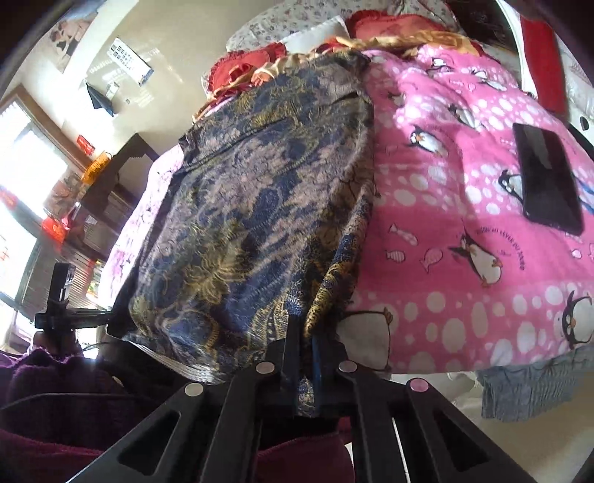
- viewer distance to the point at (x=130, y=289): 30.7 centimeters.
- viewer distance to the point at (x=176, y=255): 27.6 centimeters.
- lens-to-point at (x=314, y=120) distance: 28.1 centimeters.
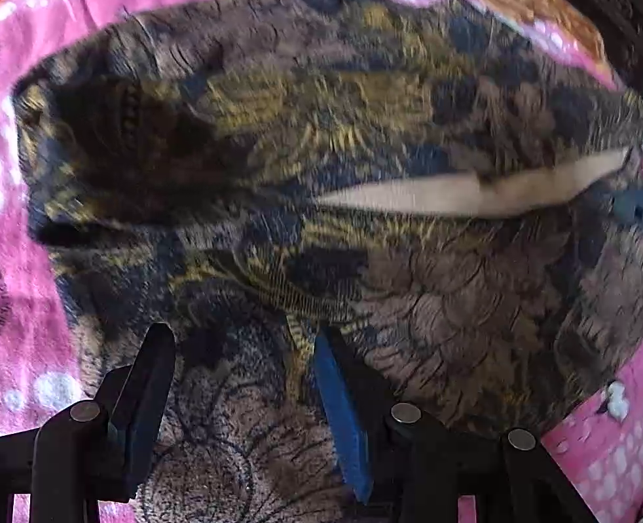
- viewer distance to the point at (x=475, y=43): 25.3 centimeters.
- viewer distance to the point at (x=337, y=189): 17.7 centimeters.
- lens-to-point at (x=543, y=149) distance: 23.4 centimeters.
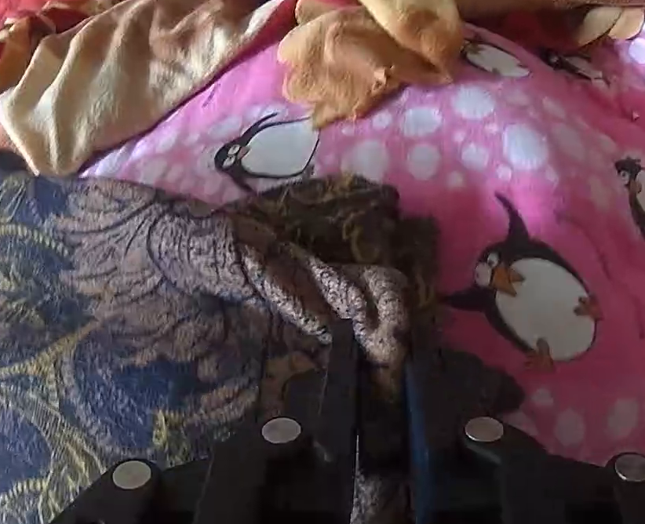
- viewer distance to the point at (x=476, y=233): 15.9 centimeters.
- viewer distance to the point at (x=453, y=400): 8.3 centimeters.
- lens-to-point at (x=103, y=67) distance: 25.2 centimeters.
